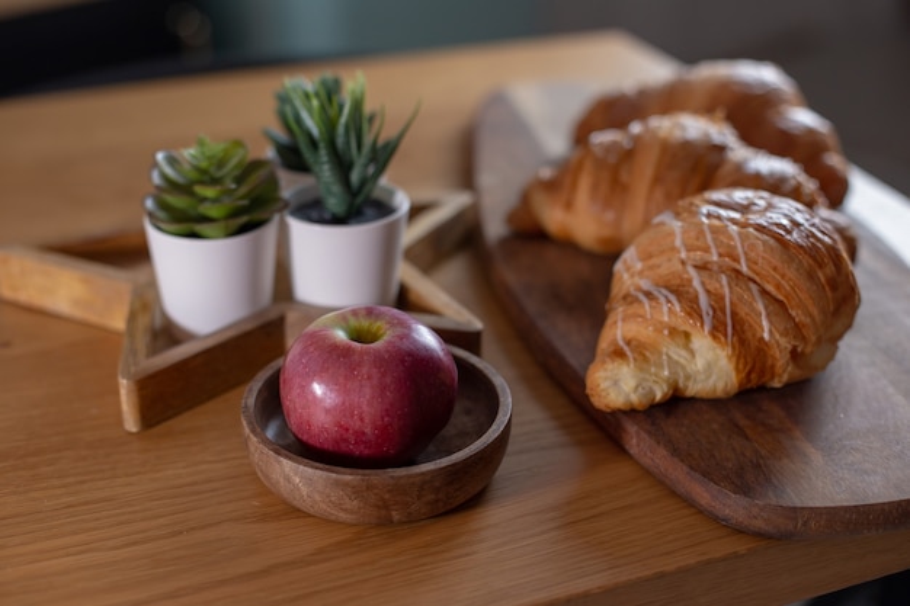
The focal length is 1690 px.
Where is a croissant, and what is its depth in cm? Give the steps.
Location: (647, 179)
Endpoints: (510, 211), (792, 162)
Size in the image = √((792 − 510)² + (211 − 162)²) = 286 px
Actual size ≈ 15.8 cm
Depth = focal length × actual size / size in the image = 1690 × 15.8 / 286 = 93.4 cm
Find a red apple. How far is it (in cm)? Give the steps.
Location: (368, 387)
Endpoints: (279, 393), (457, 381)
Size in the image = √((457 − 279)² + (393 − 381)²) = 178 px
Actual size ≈ 7.7 cm
Depth = focal length × actual size / size in the image = 1690 × 7.7 / 178 = 73.1 cm
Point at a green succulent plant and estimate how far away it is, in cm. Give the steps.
Location: (340, 140)
Endpoints: (317, 80), (362, 204)
Size in the image = √((362 − 317)² + (204 − 80)²) = 132 px
Actual size ≈ 6.6 cm
Depth = focal length × actual size / size in the image = 1690 × 6.6 / 132 = 84.5 cm
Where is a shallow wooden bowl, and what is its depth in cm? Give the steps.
Location: (387, 486)
Endpoints: (253, 465), (506, 445)
Size in the image = √((506 − 253)² + (465 − 445)²) = 254 px
Actual size ≈ 10.8 cm
Depth = focal length × actual size / size in the image = 1690 × 10.8 / 254 = 71.9 cm
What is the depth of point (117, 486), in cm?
75.9
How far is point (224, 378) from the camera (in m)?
0.834
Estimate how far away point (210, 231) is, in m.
0.824
